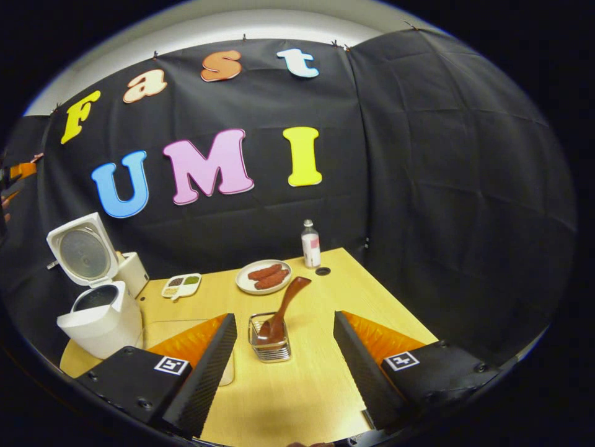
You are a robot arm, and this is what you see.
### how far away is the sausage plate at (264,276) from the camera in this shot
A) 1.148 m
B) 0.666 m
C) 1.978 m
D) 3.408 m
B)

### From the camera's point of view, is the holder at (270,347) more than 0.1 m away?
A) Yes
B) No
A)

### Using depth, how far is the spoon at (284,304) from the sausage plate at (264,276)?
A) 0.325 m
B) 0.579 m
A)

